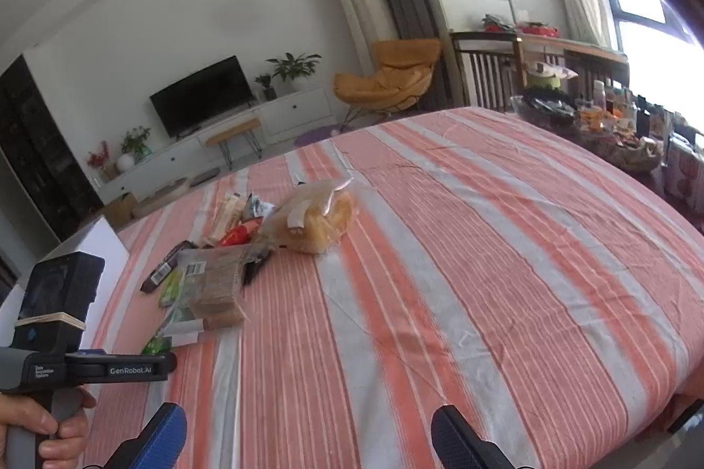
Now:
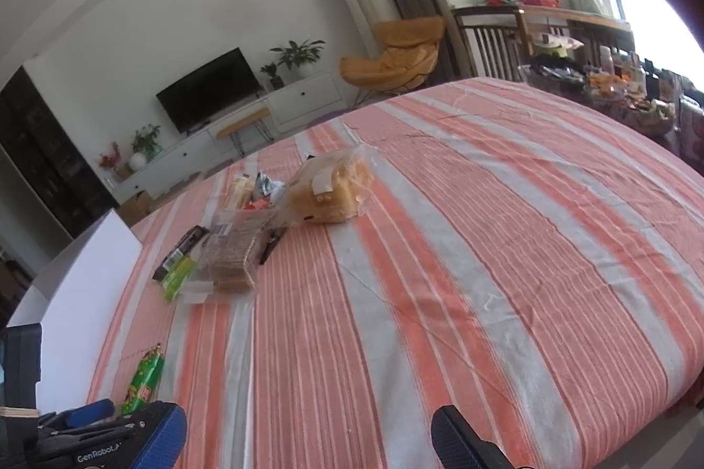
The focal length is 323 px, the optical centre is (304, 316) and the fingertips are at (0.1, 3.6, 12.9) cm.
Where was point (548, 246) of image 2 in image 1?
[523, 287]
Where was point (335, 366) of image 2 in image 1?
[318, 393]
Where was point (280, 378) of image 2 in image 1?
[266, 402]
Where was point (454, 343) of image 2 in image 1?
[429, 376]
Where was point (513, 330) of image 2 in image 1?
[484, 366]
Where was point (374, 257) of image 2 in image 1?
[358, 288]
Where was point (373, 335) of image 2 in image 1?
[354, 364]
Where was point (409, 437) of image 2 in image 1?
[384, 460]
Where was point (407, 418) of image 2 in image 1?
[383, 443]
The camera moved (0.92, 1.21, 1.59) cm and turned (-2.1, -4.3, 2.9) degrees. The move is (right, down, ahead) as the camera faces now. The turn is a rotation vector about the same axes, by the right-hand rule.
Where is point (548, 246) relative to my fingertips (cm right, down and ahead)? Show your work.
In image 1: (523, 287)
Lens distortion: too large to triangulate
Estimated depth ≈ 19.3 cm
Right of the camera ≈ 18.9 cm
Down from the camera ≈ -5.4 cm
Offset = (right, down, depth) - fingertips = (18.9, -5.4, 19.3) - (0.1, 3.6, 12.9) = (18.8, -9.0, 6.4) cm
Between the fingers? no
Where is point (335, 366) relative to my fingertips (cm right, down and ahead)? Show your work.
In image 1: (318, 393)
Lens distortion: small
Without the rotation = (318, 393) rotated by (2.1, 4.3, -2.9) degrees = (346, 380)
Parallax in y = 380 - 366 = 14 px
Pixels from centre = 380 - 316 = 64 px
Depth = (focal length · move down - pixels from centre · move ahead) / parallax = (323 · 1.21 - 64 · 1.59) / 14 = (390.83 - 101.76) / 14 = 289.07 / 14 = 20.6 cm
Right of the camera = (x - centre x) · depth / focal length = (335 - 304) · 20.6 / 323 = 2.0 cm
Down from the camera = (y - centre y) · depth / focal length = (366 - 316) · 20.6 / 323 = 3.2 cm
Offset = (right, down, depth) - fingertips = (2.0, 3.2, 20.6) - (0.1, 3.6, 12.9) = (1.9, -0.4, 7.7) cm
Between the fingers? no
